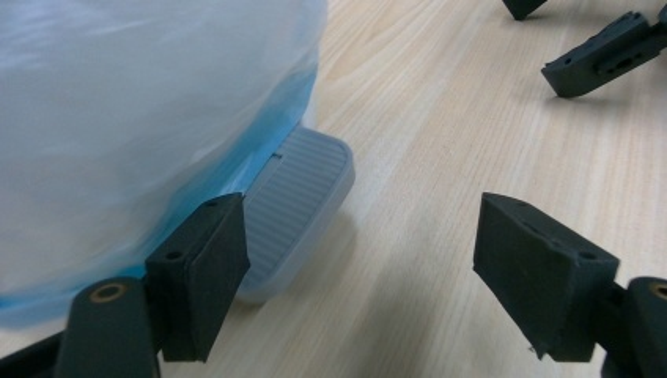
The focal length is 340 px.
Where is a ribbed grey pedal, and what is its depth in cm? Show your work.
Pixel: (299, 189)
Edge pixels: (247, 192), (319, 238)
Size in the image = √((319 − 247)² + (238 − 192)²) = 85 px
Real size ≈ 3.3 cm
Depth = focal length × real size ÷ size in the image = 340 × 3.3 ÷ 85 = 13.2 cm
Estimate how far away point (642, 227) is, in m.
0.136
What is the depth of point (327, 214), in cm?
12.9
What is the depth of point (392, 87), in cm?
20.3
